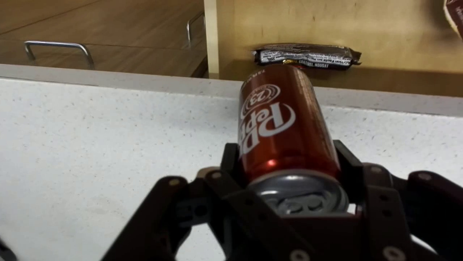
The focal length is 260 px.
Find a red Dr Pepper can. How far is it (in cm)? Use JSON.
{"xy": [288, 158], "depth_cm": 12.5}
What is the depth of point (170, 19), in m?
0.600
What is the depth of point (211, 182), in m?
0.114
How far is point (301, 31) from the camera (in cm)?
34.6
